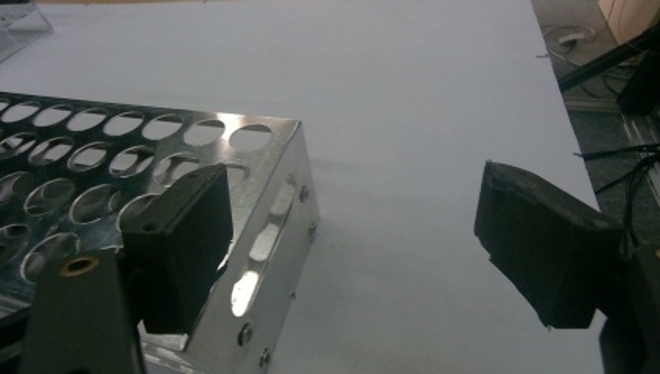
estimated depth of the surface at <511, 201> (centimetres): 8.4
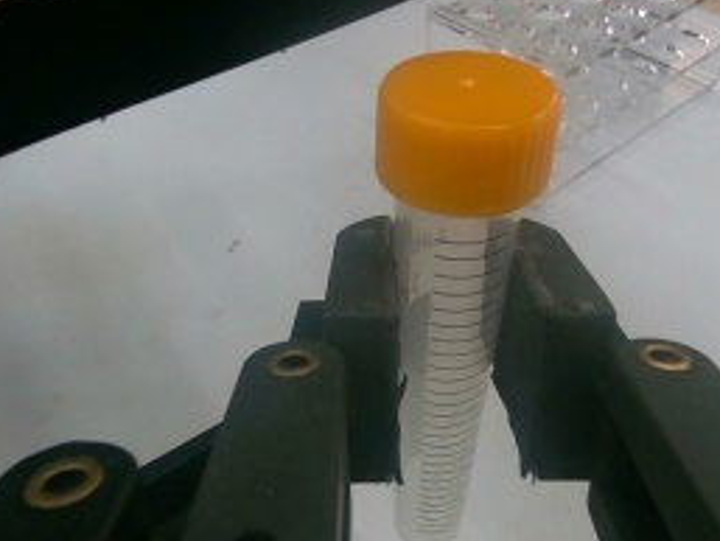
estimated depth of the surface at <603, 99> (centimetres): 29.2
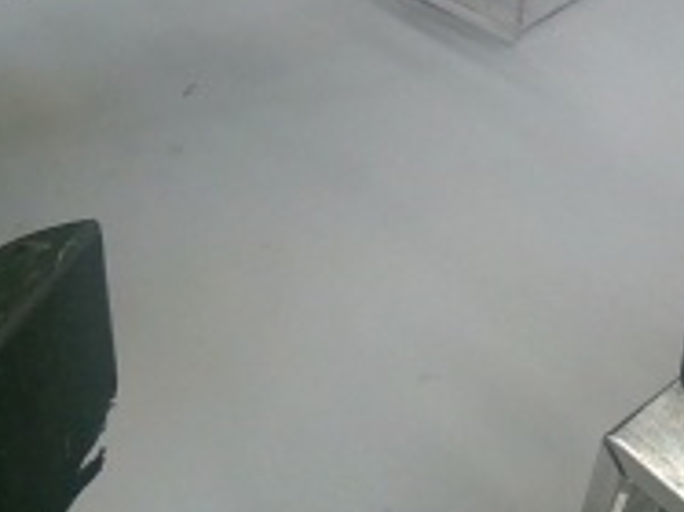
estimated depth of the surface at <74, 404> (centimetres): 8.6
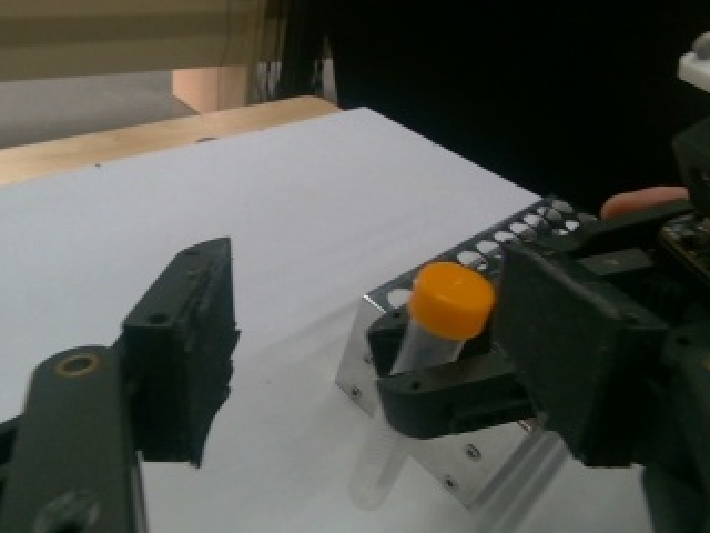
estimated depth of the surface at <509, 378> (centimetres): 13.3
